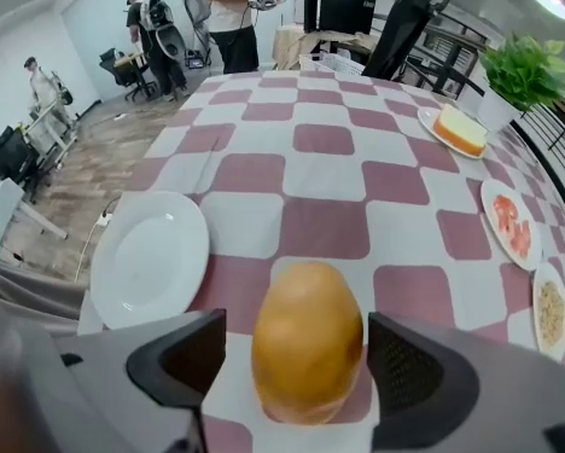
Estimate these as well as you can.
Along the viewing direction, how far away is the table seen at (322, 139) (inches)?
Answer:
~9.4 in
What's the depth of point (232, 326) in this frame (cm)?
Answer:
~13.9 cm
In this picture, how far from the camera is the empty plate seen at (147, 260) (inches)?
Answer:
~6.4 in
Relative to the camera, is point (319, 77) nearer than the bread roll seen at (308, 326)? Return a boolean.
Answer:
False
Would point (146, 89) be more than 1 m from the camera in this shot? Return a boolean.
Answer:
True
